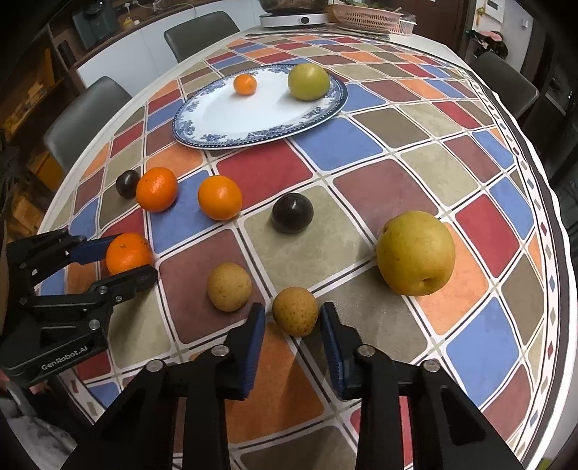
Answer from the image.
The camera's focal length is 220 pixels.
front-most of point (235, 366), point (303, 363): point (235, 366)
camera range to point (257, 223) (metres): 0.159
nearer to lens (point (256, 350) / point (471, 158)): point (256, 350)
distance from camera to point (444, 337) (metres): 0.114
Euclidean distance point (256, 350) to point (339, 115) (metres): 0.231
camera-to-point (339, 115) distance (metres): 0.207
